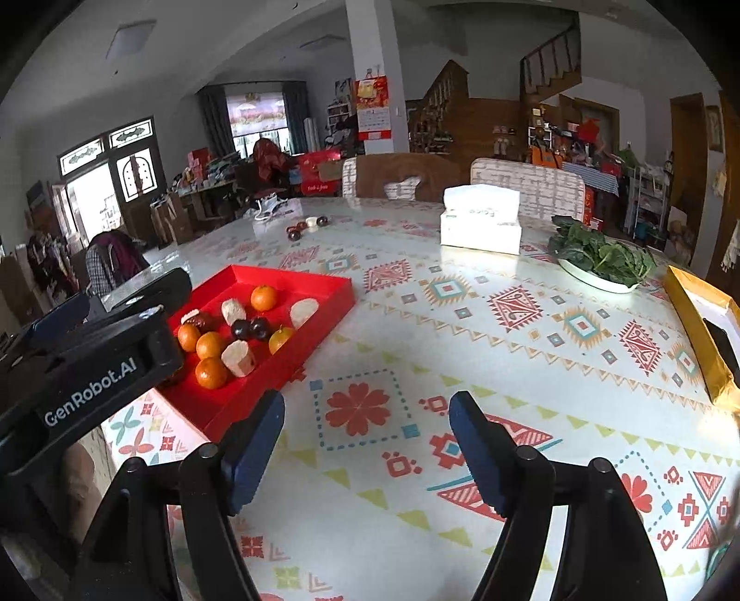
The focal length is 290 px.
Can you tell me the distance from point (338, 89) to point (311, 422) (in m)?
7.17

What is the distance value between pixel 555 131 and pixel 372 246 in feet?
9.51

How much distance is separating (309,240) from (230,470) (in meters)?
0.54

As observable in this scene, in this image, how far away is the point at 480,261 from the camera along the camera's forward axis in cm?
40.7

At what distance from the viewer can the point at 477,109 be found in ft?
9.62

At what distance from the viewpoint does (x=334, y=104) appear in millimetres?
5230

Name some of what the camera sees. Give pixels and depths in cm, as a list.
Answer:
- patterned glossy tablecloth [416, 324]: 30.1 cm

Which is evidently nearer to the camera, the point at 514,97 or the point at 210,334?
the point at 210,334

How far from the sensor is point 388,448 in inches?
7.45

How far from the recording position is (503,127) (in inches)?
106.45

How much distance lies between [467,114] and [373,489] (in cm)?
432.5

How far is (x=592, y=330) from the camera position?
0.832ft

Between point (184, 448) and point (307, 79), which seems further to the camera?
point (307, 79)

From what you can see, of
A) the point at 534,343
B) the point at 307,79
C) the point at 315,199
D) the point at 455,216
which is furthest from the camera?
the point at 307,79

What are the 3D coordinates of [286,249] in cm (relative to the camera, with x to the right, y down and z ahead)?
(-15.4, -13.7, 52.9)

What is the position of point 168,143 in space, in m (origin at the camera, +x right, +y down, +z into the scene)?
(-3.474, -3.103, 3.375)

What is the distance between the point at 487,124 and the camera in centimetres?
283.8

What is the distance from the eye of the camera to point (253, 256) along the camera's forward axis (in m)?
0.53
